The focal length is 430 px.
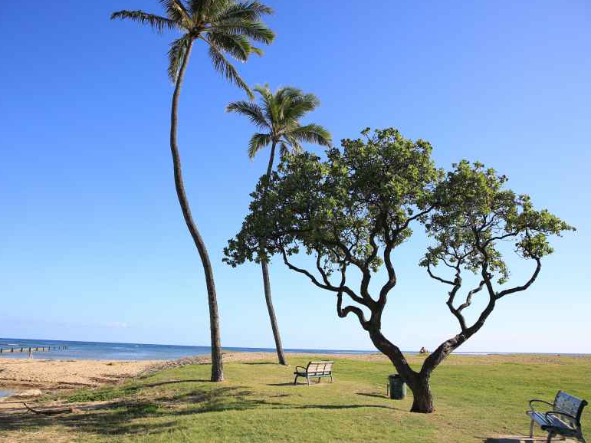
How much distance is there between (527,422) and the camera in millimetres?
11559

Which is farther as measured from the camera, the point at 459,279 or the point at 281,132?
the point at 281,132

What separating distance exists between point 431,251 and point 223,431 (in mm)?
9590

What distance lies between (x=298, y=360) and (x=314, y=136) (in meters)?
16.2

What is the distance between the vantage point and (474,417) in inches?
472

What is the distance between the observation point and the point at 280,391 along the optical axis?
16517 mm

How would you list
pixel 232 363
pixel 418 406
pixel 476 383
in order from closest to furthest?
pixel 418 406 → pixel 476 383 → pixel 232 363

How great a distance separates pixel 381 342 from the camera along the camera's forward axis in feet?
46.0

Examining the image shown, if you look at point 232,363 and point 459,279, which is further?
point 232,363

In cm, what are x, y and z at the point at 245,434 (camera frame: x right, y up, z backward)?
(-110, -473, -963)

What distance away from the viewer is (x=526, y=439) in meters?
9.35

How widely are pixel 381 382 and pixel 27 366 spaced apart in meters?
29.7

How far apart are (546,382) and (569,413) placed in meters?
14.5

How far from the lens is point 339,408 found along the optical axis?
41.2 ft

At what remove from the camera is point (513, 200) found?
1372 centimetres

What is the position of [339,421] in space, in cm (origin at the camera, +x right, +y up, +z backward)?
(109, -486, -1044)

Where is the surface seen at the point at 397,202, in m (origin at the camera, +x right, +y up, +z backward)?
(3.31, 0.61, -13.76)

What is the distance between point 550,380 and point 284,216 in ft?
55.1

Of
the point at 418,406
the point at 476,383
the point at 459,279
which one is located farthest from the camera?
the point at 476,383

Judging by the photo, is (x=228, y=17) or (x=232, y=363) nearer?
(x=228, y=17)

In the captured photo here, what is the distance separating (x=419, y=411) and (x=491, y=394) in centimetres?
622

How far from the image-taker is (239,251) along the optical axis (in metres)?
15.6

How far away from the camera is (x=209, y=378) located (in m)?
19.3
